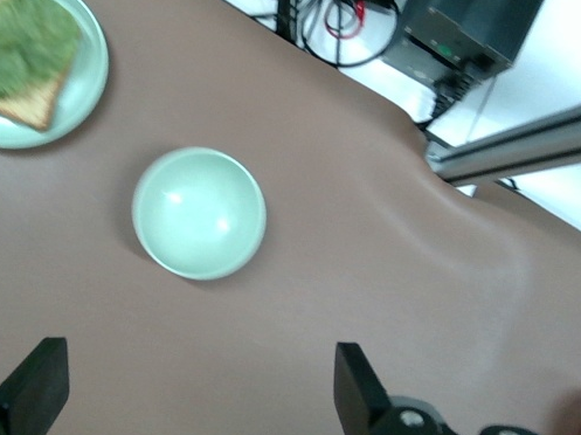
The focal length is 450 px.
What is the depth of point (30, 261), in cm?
48.7
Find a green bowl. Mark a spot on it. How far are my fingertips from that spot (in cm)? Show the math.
Where the fingertips would meet: at (202, 365), depth ≈ 16.4 cm
Green bowl: at (199, 206), depth ≈ 51.7 cm
Ahead = object depth − fingertip depth = 51.7 − 16.4 = 35.3 cm
Right of the fingertips ≈ -2.5 cm
Down from the fingertips ≈ -4.9 cm
Straight-line distance = √(ahead² + right² + down²) = √(35.3² + (-2.5)² + (-4.9)²) = 35.7 cm
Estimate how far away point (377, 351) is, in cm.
54.1
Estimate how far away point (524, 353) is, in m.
0.57
